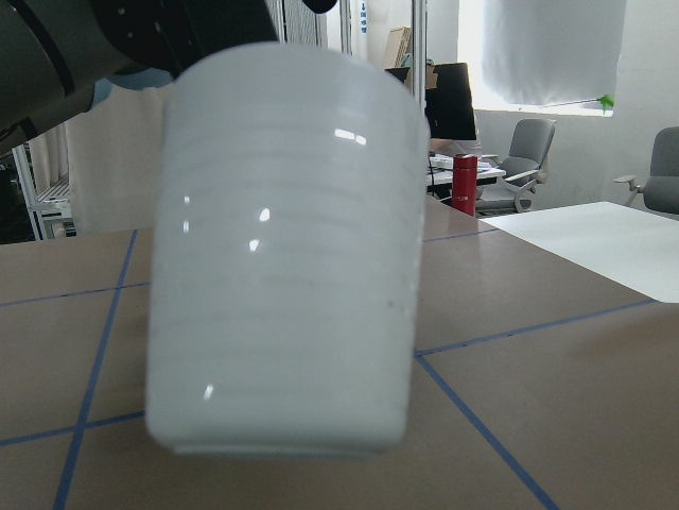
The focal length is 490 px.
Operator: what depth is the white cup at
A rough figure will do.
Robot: 11cm
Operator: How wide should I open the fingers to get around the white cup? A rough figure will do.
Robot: 7cm
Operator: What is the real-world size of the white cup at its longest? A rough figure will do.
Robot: 10cm
